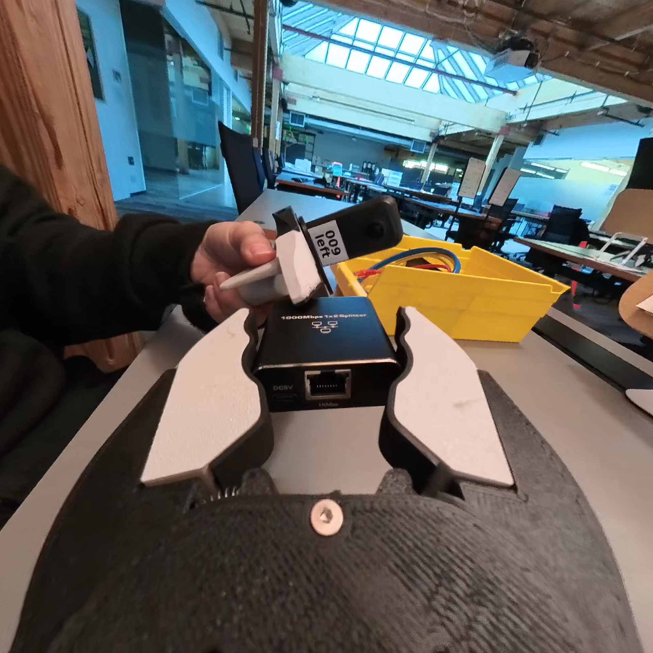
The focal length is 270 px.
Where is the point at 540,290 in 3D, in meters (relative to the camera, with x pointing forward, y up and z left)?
(0.370, 0.048, -0.288)

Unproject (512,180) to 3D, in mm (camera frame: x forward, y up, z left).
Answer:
(2636, 1409, -1789)

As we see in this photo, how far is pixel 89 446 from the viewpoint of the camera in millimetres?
181

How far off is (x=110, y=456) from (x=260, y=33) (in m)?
5.643

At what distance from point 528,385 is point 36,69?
3.119 ft

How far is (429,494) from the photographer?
6.8 centimetres

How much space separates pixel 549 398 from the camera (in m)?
0.321

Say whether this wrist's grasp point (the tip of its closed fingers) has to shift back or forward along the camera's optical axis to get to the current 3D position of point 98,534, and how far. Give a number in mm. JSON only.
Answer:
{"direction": "back", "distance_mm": 94}

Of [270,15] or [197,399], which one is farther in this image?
[270,15]

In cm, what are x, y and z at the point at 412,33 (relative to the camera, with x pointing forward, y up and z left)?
(413.0, 442.2, -129.4)

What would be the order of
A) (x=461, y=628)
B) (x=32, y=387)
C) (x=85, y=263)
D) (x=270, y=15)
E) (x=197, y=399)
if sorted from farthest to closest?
(x=270, y=15)
(x=85, y=263)
(x=32, y=387)
(x=197, y=399)
(x=461, y=628)

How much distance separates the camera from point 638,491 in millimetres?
227

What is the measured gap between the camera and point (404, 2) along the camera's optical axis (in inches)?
149.68

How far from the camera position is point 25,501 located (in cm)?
14.9

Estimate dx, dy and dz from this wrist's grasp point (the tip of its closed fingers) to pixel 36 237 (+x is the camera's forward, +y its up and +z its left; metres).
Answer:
(0.120, 0.078, 0.279)

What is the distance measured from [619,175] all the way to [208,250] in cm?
741.5

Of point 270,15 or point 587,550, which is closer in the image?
point 587,550

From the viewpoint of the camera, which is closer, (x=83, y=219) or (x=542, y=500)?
(x=542, y=500)

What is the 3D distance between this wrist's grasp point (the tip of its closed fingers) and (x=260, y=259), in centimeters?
5.7

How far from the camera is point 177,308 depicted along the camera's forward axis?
0.349 m

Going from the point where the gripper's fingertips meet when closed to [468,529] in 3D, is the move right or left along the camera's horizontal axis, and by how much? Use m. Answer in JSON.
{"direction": "right", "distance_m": 0.025}

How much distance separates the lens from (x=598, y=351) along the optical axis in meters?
0.463

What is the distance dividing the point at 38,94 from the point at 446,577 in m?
0.852

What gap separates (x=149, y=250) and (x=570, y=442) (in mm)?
444

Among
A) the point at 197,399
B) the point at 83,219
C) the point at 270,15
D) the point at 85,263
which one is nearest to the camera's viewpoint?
the point at 197,399

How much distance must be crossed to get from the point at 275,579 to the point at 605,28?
274.24 inches

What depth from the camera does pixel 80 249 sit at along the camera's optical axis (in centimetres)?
27.3
